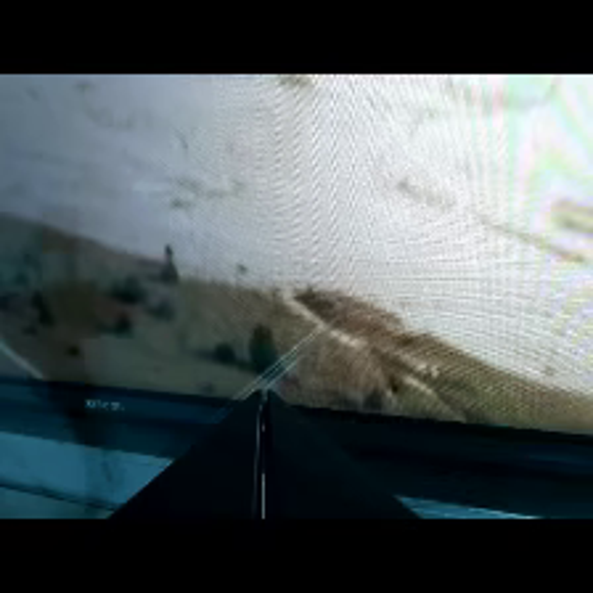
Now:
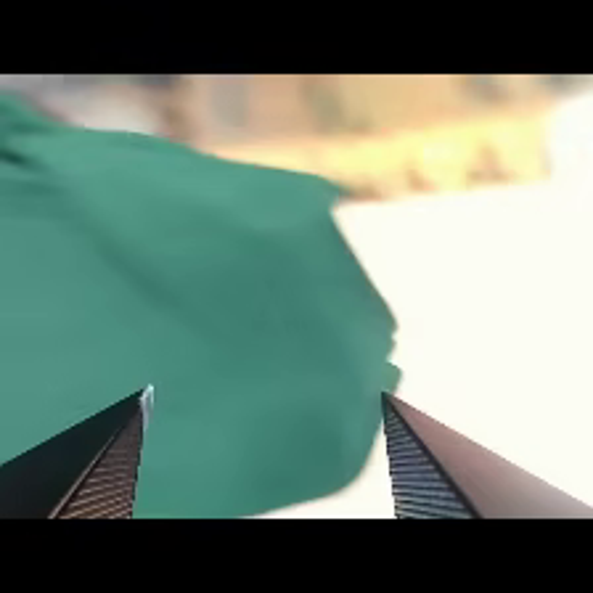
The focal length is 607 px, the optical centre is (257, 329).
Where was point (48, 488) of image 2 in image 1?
on the gripper
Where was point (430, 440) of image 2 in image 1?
on the gripper
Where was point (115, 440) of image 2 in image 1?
on the gripper
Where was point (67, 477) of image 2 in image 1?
on the gripper
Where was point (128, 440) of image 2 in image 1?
on the gripper
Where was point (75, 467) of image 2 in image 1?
on the gripper
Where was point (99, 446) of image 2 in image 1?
on the gripper
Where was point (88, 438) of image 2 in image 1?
on the gripper
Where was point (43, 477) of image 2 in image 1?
on the gripper
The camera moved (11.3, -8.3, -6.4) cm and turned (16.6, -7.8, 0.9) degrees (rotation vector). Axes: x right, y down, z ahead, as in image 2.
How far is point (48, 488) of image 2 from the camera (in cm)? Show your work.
In image 1: it moves with the camera, so can't triangulate
Estimated depth ~ 12.8 cm
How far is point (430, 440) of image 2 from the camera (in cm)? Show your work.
In image 1: it moves with the camera, so can't triangulate
Estimated depth ~ 15.9 cm
